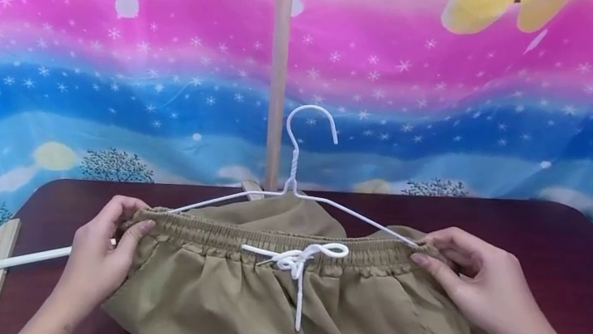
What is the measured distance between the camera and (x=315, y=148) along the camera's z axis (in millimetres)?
672

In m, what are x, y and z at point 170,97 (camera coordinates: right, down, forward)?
(-0.208, -0.126, 0.612)

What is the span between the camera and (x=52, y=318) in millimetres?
336

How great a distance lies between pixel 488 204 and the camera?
2.992 feet

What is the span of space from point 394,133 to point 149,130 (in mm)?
406

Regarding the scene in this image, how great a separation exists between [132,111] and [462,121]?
55.5cm

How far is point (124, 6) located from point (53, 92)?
225 mm

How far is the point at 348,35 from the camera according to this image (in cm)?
52.5

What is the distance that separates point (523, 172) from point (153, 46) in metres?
0.676

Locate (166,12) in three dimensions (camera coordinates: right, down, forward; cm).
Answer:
(-19.7, -26.2, 54.9)

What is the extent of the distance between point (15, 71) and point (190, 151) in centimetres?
32.3

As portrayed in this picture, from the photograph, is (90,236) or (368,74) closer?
(90,236)

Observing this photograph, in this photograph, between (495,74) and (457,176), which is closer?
(495,74)

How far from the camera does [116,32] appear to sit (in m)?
0.511

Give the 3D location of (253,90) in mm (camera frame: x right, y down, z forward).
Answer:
(-69, -137, 621)

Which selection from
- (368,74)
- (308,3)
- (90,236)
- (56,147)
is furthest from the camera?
(56,147)

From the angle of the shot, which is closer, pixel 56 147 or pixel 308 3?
pixel 308 3

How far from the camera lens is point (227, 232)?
432 mm

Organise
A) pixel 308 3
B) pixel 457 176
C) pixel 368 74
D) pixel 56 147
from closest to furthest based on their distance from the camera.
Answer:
pixel 308 3
pixel 368 74
pixel 56 147
pixel 457 176

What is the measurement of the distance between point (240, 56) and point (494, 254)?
422 mm

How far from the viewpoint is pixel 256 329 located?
45.2 centimetres

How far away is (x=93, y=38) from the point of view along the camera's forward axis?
0.513m

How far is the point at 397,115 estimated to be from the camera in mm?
619
